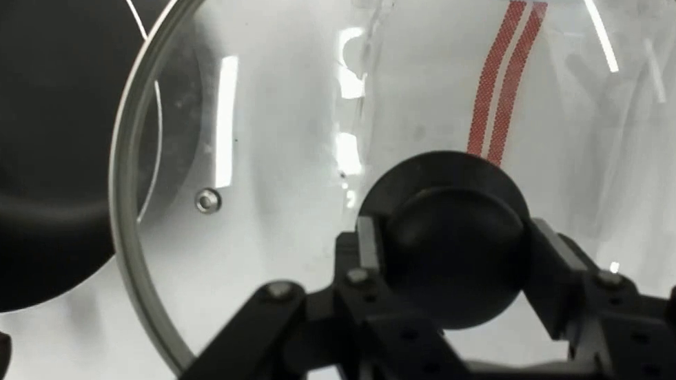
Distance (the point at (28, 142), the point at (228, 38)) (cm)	16
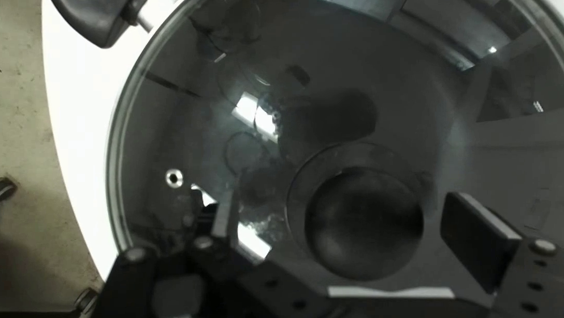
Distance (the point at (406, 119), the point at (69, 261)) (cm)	118
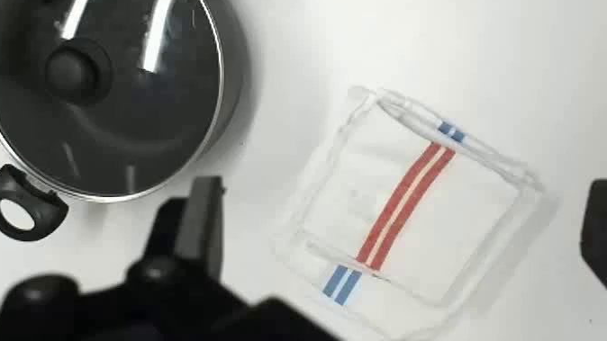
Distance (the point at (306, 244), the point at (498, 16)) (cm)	29
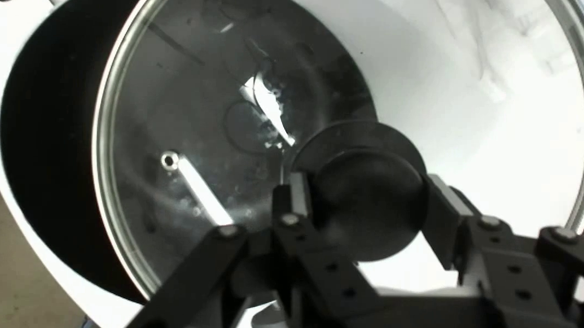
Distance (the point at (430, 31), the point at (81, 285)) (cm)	45
